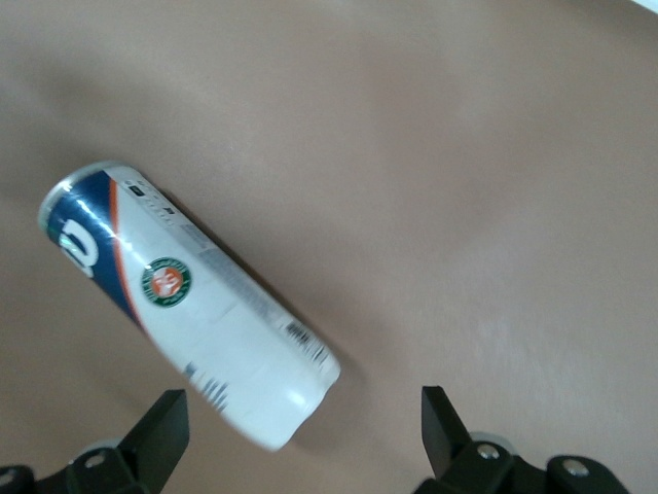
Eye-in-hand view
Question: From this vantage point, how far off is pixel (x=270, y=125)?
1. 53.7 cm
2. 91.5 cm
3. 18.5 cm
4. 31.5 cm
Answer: 4

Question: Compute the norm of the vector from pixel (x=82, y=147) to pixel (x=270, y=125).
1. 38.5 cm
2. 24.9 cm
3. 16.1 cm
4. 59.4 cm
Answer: 3

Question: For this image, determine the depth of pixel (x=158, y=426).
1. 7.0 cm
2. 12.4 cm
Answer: 2

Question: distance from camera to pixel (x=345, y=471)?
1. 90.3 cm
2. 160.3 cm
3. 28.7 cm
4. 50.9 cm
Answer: 3

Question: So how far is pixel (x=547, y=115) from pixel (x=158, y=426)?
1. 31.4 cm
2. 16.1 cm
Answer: 1

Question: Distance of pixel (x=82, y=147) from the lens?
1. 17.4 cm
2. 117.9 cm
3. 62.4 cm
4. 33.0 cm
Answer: 4

